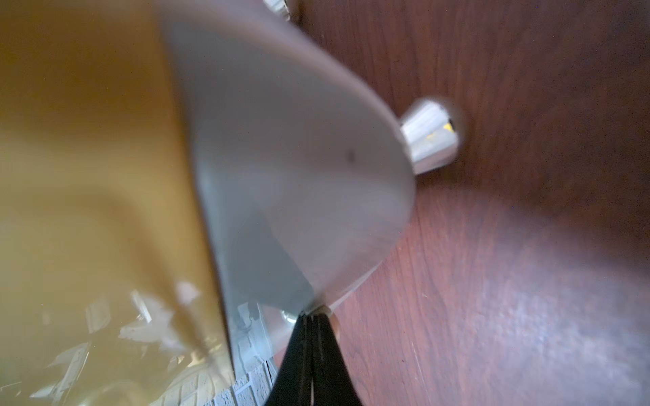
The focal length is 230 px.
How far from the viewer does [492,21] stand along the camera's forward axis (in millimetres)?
71

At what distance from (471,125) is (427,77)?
0.082 feet

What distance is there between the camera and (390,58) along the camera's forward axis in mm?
102

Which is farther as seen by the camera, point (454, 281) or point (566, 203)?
point (454, 281)

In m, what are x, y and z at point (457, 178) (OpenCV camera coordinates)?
(0.057, -0.008, 0.092)

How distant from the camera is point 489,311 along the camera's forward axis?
0.310ft

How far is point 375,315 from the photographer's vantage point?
15.9 centimetres

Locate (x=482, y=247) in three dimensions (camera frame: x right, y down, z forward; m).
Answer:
(0.066, 0.018, 0.090)

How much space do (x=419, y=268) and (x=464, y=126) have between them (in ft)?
0.22

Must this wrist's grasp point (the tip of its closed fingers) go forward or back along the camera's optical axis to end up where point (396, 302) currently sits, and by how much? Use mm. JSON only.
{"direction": "forward", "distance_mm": 44}

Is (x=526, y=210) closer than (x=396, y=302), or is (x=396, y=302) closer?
(x=526, y=210)

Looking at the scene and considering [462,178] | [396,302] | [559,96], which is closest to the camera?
[559,96]

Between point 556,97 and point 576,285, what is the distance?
0.176 feet

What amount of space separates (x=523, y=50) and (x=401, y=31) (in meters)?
0.04

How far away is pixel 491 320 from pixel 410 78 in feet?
0.33

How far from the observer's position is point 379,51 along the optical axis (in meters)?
0.10

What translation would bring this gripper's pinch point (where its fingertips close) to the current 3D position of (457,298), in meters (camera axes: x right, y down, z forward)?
(0.065, -0.009, 0.009)

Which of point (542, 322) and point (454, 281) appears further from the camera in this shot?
point (454, 281)

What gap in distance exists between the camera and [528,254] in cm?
7.9

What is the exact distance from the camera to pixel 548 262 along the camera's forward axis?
74mm

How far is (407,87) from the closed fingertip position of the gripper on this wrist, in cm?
10.4

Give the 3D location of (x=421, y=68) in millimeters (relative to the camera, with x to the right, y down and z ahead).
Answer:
(43, -50, 92)

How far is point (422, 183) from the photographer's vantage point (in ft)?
0.34

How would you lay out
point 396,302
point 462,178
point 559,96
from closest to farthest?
1. point 559,96
2. point 462,178
3. point 396,302

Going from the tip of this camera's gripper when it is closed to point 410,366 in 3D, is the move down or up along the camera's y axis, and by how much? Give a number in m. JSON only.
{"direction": "down", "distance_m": 0.047}

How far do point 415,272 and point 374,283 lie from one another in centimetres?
3.7

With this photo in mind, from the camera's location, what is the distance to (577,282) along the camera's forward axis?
7.0 cm
